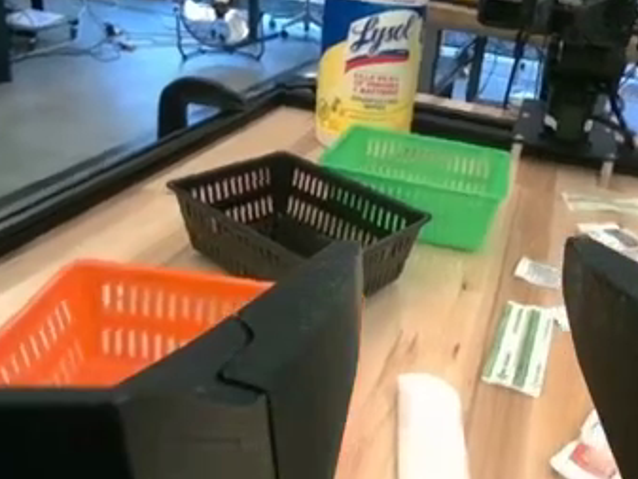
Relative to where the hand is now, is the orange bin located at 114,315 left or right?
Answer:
left
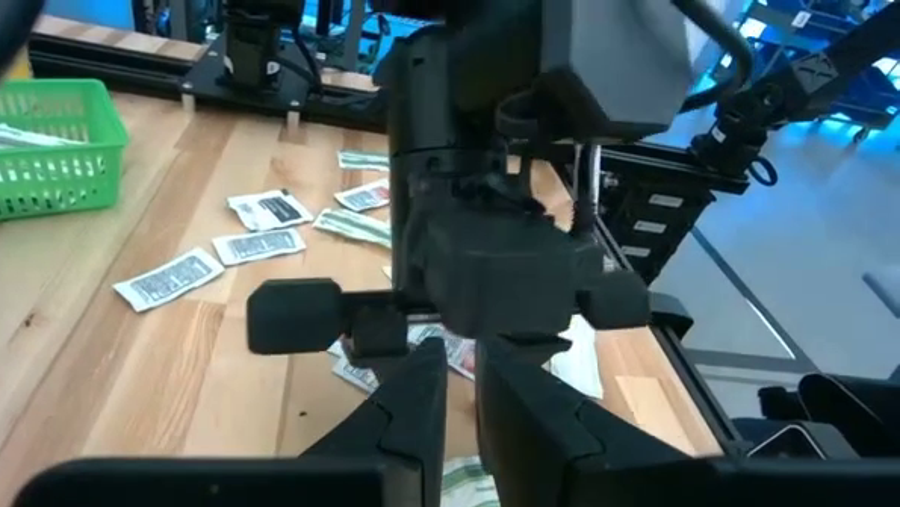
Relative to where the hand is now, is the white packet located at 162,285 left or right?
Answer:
left
